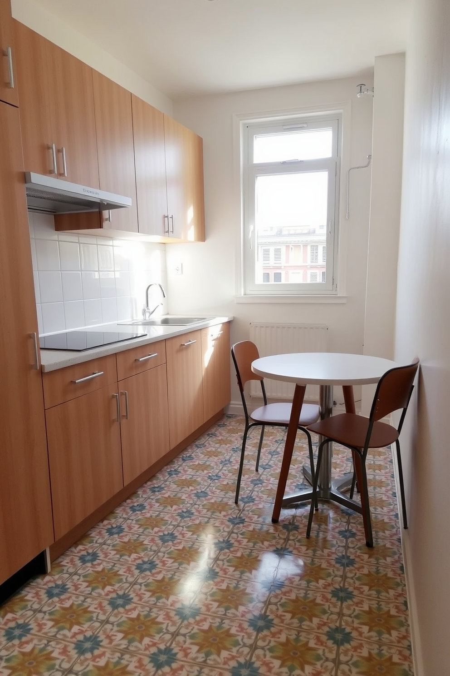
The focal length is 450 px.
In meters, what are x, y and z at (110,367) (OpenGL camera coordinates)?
(-0.57, -0.15, -2.21)

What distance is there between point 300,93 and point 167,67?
109 centimetres

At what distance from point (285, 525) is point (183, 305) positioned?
2.33 m

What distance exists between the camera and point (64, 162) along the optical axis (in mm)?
2139

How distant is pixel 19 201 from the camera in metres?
1.67

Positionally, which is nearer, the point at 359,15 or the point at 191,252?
the point at 359,15

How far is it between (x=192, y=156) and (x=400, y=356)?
7.44ft

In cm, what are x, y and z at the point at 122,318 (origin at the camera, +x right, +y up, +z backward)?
(-78, 15, -337)

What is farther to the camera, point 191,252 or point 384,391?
point 191,252

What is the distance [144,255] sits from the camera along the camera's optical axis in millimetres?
3680

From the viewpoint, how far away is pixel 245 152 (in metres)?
3.84

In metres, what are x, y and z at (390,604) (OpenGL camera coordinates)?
(0.62, -1.01, -1.68)

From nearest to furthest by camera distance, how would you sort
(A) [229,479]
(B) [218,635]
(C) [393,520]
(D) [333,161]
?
(B) [218,635] → (C) [393,520] → (A) [229,479] → (D) [333,161]

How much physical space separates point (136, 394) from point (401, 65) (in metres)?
2.90

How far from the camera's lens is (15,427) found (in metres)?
1.67

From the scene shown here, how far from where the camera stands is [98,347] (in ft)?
7.04

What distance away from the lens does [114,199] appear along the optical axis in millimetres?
2375

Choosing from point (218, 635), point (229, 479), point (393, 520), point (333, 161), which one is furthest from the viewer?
point (333, 161)

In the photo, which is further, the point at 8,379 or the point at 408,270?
the point at 408,270

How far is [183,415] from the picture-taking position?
121 inches

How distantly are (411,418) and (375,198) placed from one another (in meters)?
1.85

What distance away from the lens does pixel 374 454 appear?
314cm

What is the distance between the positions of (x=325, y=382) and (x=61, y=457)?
1.19m
